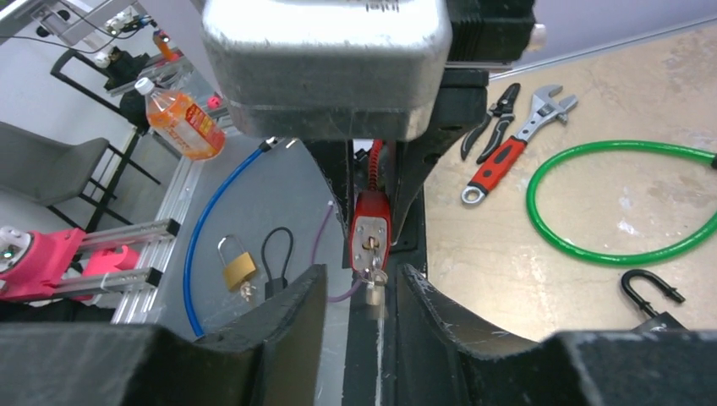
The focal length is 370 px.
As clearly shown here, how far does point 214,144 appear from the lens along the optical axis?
0.812 meters

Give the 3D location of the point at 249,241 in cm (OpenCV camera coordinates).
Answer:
(-20.7, 6.0, 65.3)

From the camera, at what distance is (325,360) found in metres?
0.486

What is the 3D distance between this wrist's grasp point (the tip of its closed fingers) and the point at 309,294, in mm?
47

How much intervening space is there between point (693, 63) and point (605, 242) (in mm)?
327

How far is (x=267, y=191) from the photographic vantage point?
2.316 ft

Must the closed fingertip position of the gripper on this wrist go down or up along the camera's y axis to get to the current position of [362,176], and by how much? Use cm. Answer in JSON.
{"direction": "up", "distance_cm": 4.3}

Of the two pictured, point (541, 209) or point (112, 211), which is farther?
point (112, 211)

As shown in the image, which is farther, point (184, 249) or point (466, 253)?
point (184, 249)

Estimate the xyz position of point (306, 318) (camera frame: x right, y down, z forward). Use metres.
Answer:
(-0.014, 0.027, 0.089)

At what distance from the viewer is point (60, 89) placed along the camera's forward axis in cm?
235.7

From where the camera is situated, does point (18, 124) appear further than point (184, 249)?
Yes

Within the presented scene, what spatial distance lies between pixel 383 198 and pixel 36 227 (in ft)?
8.671

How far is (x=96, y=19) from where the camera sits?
2.859 feet

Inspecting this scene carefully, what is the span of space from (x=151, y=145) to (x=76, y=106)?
499mm

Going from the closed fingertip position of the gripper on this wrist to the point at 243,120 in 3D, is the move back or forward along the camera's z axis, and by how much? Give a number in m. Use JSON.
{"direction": "back", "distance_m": 0.078}

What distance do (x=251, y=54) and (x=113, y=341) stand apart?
4.3 cm

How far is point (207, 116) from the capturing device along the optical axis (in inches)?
31.10

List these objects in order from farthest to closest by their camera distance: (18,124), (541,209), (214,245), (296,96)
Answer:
(18,124) → (214,245) → (541,209) → (296,96)

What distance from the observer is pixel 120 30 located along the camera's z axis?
1058 mm

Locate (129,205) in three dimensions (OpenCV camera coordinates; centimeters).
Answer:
(-154.8, -1.3, 239.4)

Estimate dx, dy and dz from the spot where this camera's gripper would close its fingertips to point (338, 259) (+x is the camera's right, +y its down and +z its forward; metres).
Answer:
(-0.039, 0.052, 0.416)

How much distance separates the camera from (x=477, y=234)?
0.511 metres

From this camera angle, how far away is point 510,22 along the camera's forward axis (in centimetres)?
6.3

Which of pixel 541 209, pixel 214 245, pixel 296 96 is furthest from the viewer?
pixel 214 245

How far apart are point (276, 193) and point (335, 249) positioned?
194 mm

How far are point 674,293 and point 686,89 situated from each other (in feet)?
1.036
